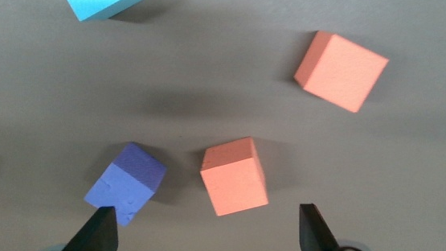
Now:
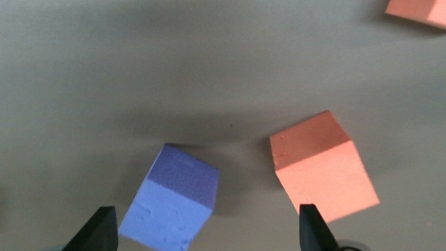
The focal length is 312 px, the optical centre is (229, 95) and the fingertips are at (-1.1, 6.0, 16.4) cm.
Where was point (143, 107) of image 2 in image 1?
[119, 112]
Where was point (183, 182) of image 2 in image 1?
[137, 170]
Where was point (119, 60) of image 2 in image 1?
[108, 76]
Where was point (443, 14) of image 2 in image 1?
[313, 87]
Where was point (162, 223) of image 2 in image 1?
[117, 196]
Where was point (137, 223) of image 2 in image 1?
[99, 194]
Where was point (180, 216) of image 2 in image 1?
[131, 193]
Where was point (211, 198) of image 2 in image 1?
[155, 184]
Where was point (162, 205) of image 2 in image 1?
[120, 184]
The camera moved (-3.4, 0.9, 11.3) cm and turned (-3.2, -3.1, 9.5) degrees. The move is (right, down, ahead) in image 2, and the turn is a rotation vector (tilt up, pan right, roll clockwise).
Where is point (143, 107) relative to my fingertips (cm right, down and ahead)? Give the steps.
Same point in image 1: (119, 112)
Lens distortion: small
Corrected for the turn = (119, 112) rotated by (3.2, 3.1, -9.5) degrees = (141, 111)
Shift in y = 111 - 107 = 4 px, too small to triangulate
Depth ≈ 28.3 cm
Right of the camera = (x - centre x) × depth / focal length = (143 - 229) × 28.3 / 312 = -7.8 cm
Down from the camera = (y - centre y) × depth / focal length = (107 - 95) × 28.3 / 312 = 1.1 cm
Offset = (right, down, depth) - fingertips = (-7.8, 1.1, 28.3) - (-1.1, 6.0, 16.4) = (-6.7, -4.9, 11.9) cm
Between the fingers? no
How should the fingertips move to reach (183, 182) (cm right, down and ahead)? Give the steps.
Same point in image 1: (137, 170)
Lens distortion: small
Corrected for the turn = (137, 170) rotated by (3.2, 3.1, -9.5) degrees = (168, 163)
Shift in y = 163 - 182 = -19 px
Pixels from centre = 163 - 95 = 68 px
Depth = (focal length × move down - pixels from centre × move ahead) / shift = (312 × 0.9 - 68 × 11.3) / (-19) = (280.8 - 768.4) / (-19) = -487.6 / (-19) = 25.7 cm
Right of the camera = (x - centre x) × depth / focal length = (183 - 229) × 25.7 / 312 = -3.8 cm
Down from the camera = (y - centre y) × depth / focal length = (182 - 95) × 25.7 / 312 = 7.2 cm
Offset = (right, down, depth) - fingertips = (-3.8, 7.2, 25.7) - (-1.1, 6.0, 16.4) = (-2.7, 1.2, 9.3) cm
Between the fingers? no
